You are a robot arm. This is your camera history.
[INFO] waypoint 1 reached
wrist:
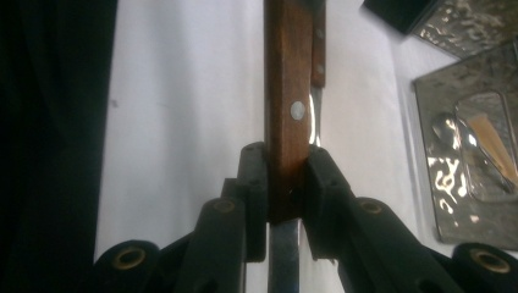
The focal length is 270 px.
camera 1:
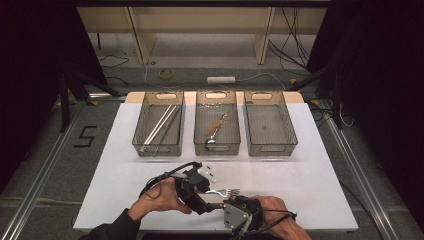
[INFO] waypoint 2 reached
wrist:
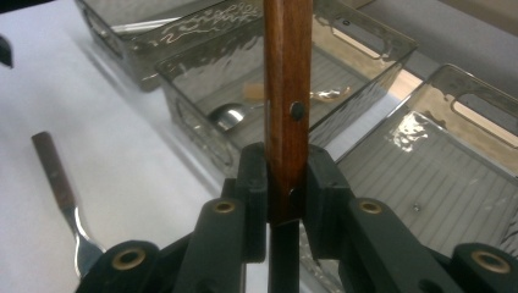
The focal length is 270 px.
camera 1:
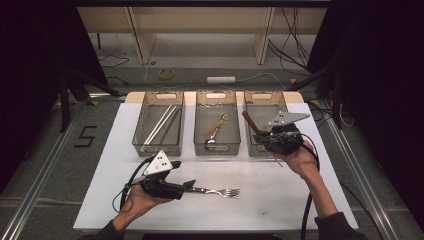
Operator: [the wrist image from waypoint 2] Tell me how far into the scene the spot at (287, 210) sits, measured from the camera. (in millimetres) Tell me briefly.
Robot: 83 millimetres from the camera.
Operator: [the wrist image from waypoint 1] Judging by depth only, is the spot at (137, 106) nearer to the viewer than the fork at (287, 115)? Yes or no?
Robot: no
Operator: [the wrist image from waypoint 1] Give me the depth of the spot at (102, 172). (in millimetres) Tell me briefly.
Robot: About 102 millimetres from the camera.
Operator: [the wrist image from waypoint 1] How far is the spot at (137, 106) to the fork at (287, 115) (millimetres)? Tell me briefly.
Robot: Approximately 72 millimetres.
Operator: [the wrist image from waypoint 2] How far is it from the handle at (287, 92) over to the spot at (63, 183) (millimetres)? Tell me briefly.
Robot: Roughly 268 millimetres in a straight line.
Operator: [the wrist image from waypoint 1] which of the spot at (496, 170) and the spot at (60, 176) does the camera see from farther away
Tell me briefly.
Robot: The spot at (496, 170) is farther.
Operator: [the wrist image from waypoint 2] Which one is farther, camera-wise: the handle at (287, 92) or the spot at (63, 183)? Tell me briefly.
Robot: The spot at (63, 183), by depth.
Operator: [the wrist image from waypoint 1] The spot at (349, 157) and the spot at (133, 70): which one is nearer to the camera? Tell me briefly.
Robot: The spot at (133, 70).
